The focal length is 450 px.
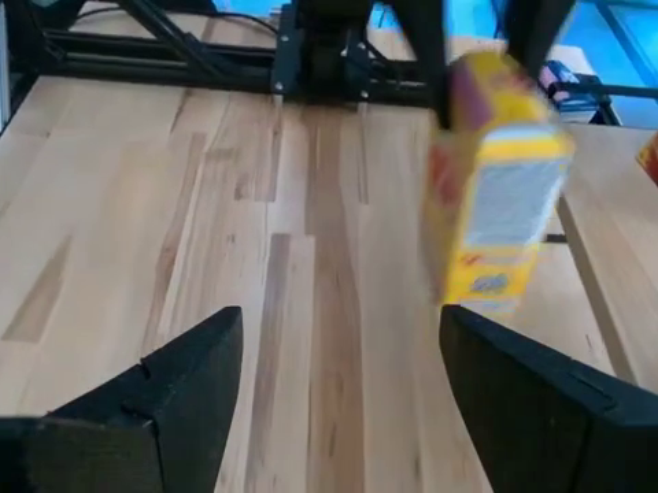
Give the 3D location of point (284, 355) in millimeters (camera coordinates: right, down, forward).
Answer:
(-38, 92, 376)

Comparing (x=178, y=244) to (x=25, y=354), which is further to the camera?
(x=178, y=244)

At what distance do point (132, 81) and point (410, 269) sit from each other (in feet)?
1.394

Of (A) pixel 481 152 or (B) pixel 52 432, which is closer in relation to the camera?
(B) pixel 52 432

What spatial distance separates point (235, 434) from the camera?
0.335 metres

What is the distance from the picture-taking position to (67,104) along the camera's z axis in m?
0.523

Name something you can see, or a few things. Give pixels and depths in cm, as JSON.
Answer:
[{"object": "yellow box", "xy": [491, 171], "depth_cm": 18.4}]

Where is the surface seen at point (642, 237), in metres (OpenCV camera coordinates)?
(0.202, -0.006, 0.297)

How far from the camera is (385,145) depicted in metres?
0.542

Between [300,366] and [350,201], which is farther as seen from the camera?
[350,201]

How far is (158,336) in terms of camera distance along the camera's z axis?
1.219 feet

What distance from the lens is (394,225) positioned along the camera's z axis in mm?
472

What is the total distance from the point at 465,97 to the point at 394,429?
0.258 meters

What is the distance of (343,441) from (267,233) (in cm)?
20.7

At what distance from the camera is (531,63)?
0.213m

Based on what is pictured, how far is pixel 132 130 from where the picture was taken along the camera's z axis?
20.05 inches

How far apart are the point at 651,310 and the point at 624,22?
3.229 m

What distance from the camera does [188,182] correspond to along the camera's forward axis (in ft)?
1.554
